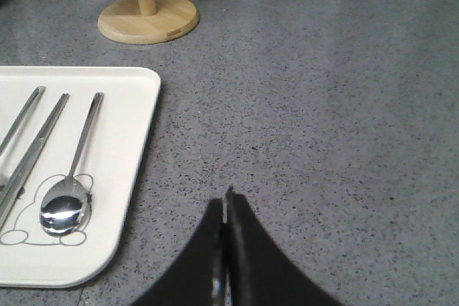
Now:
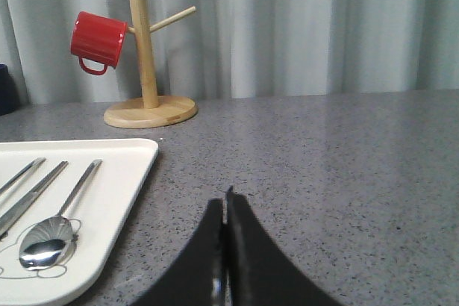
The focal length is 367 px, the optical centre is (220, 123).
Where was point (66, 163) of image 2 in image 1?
[68, 96]
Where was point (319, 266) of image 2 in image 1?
[314, 241]
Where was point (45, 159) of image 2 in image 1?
[44, 88]
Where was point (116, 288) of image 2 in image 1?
[133, 258]
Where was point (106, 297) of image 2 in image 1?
[125, 267]
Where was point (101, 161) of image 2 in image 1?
[103, 95]
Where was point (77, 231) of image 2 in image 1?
[90, 190]
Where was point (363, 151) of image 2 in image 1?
[371, 91]
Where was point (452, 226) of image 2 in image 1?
[442, 198]
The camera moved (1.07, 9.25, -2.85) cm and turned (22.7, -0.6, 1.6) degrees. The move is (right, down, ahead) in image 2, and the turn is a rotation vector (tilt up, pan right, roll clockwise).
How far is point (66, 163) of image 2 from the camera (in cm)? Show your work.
Match in image 1: (68, 96)
Lens distortion: small
Corrected for the turn = (68, 96) rotated by (-22.7, 0.6, -1.6) degrees = (66, 250)
Shift in y = 250 − 163 = 87 px
Pixels from centre = 250 − 123 = 127 px
Depth = (focal length × move down − pixels from centre × move ahead) ÷ shift = (367 × 9.25 − 127 × (-2.85)) ÷ 87 = (3394.75 − (-361.95)) ÷ 87 = 3756.7 ÷ 87 = 43.2 cm
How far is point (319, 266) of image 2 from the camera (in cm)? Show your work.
Match in image 1: (314, 241)
Lens distortion: small
Corrected for the turn = (314, 241) rotated by (-22.7, 0.6, -1.6) degrees = (349, 434)
Shift in y = 434 − 266 = 168 px
Pixels from centre = 434 − 123 = 311 px
Depth = (focal length × move down − pixels from centre × move ahead) ÷ shift = (367 × 9.25 − 311 × (-2.85)) ÷ 168 = (3394.75 − (-886.35)) ÷ 168 = 4281.1 ÷ 168 = 25.5 cm
